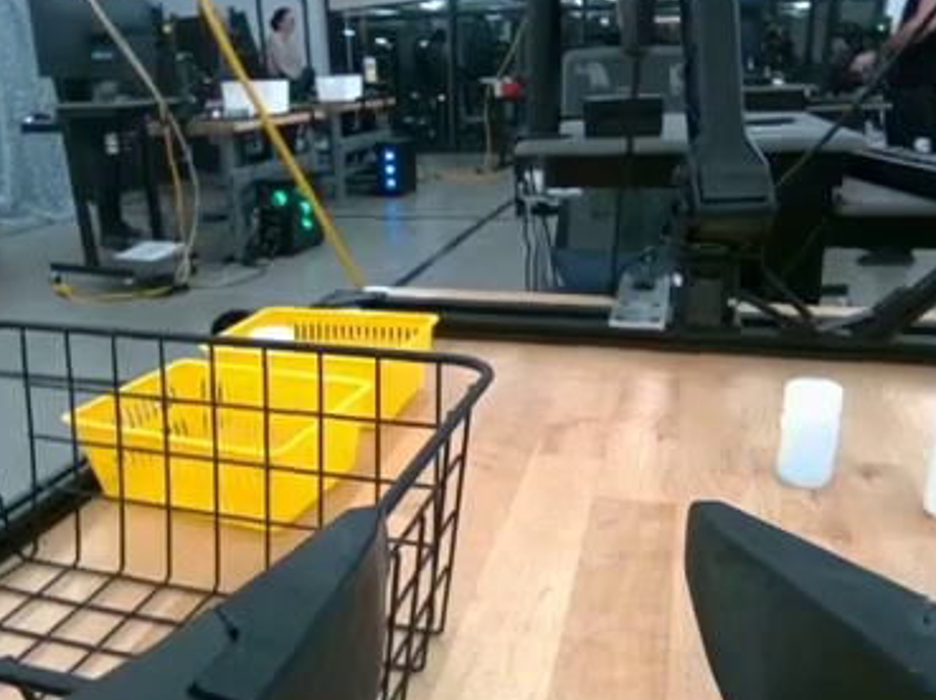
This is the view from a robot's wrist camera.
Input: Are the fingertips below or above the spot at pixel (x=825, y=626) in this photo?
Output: above
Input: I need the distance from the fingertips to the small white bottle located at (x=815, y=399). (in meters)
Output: 0.440
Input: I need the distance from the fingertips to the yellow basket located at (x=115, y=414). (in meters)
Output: 0.406
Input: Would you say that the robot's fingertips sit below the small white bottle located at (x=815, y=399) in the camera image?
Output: yes
